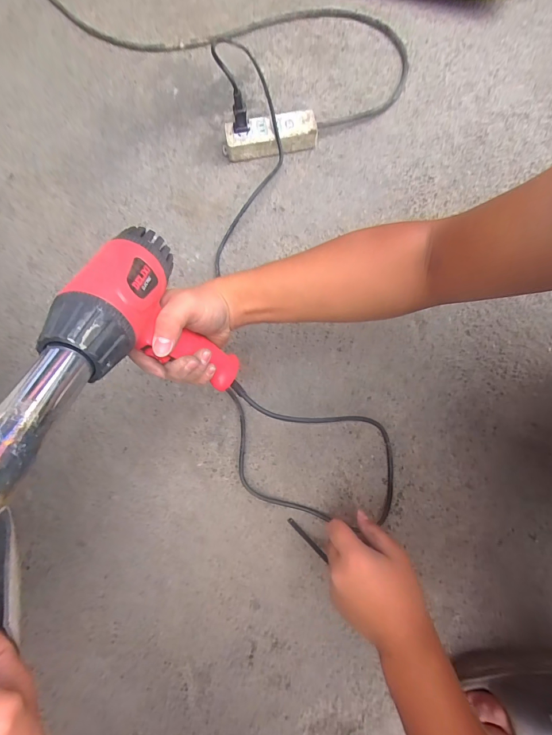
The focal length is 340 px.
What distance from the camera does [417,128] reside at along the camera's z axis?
64.4cm

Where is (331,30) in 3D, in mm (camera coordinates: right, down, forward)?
(103, -635, 721)

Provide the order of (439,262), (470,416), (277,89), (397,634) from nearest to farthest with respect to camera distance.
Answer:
(397,634)
(439,262)
(470,416)
(277,89)

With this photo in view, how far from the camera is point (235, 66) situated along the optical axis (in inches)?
27.15

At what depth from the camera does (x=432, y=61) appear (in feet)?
2.231

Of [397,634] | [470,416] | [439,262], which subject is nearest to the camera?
[397,634]

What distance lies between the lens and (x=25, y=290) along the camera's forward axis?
0.549m

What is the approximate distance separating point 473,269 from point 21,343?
613mm

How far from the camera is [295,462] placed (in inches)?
18.62

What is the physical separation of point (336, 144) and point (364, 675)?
0.807 m

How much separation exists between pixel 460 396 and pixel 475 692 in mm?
364

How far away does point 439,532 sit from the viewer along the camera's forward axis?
17.58 inches

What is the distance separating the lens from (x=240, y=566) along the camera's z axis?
429mm

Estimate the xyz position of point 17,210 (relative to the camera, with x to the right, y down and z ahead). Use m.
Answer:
(-0.444, -0.263, 0.597)

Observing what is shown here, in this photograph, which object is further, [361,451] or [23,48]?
[23,48]

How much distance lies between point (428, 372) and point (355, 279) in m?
0.228

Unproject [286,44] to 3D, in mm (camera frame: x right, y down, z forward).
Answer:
(18, -602, 709)

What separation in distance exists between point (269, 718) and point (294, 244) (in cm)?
66.4

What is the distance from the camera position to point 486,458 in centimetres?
47.5

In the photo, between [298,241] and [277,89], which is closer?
[298,241]

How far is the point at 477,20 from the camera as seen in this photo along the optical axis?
0.680m

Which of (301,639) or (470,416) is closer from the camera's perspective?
(301,639)

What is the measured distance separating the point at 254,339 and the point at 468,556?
1.386ft
